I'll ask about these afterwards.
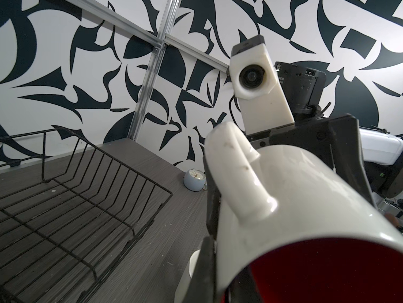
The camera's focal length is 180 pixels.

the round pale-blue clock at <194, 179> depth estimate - 0.704 meters
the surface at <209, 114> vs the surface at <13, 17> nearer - The surface at <13, 17>
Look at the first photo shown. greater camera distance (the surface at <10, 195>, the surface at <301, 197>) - The surface at <10, 195>
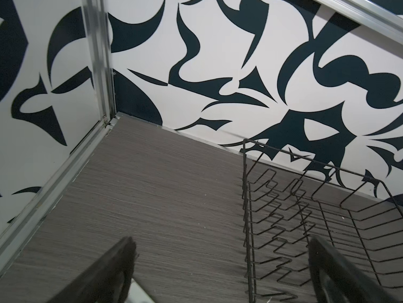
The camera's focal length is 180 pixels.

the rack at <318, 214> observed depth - 0.498 meters
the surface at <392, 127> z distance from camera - 0.451 meters
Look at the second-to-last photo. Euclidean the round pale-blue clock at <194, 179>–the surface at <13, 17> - 0.586 meters
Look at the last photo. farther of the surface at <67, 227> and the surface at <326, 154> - The surface at <326, 154>
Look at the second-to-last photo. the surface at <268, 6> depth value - 0.621 meters
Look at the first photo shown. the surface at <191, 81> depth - 0.782 meters
